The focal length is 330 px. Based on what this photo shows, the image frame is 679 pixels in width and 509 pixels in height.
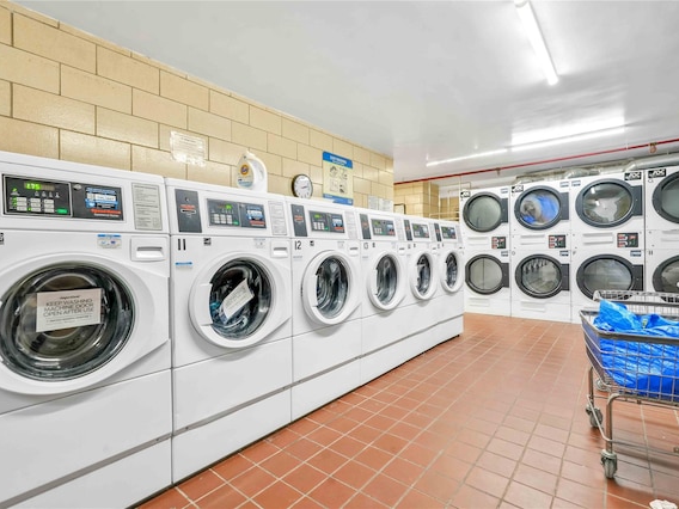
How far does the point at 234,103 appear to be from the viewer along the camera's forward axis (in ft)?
9.29

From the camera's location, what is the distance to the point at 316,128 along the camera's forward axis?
142 inches

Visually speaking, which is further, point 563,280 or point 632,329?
point 563,280

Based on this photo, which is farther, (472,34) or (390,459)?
(472,34)

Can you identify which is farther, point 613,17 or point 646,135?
point 646,135

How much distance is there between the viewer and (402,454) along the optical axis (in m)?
1.75

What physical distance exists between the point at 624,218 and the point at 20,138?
243 inches

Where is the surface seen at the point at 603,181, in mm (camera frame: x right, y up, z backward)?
(3581, 1000, -4527)

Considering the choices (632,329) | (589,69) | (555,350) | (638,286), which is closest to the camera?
(632,329)

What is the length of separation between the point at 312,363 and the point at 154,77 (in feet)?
7.67

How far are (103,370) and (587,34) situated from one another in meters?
3.40

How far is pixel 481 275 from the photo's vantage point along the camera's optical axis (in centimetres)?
559

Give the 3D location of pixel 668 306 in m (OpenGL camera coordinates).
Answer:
(1.95, -0.31, -1.99)

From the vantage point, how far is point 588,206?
15.5ft

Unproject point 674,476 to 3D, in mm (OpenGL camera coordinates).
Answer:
(1587, -1052, -1584)

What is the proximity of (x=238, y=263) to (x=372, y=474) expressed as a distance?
1264mm

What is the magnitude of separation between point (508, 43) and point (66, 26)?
2886mm

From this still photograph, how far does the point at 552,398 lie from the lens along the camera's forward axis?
241 cm

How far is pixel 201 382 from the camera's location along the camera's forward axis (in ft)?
5.16

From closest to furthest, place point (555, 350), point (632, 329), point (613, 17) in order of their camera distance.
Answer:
1. point (632, 329)
2. point (613, 17)
3. point (555, 350)

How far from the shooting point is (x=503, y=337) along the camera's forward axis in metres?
4.05

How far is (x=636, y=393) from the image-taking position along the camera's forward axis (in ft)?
4.95

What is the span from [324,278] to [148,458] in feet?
4.82
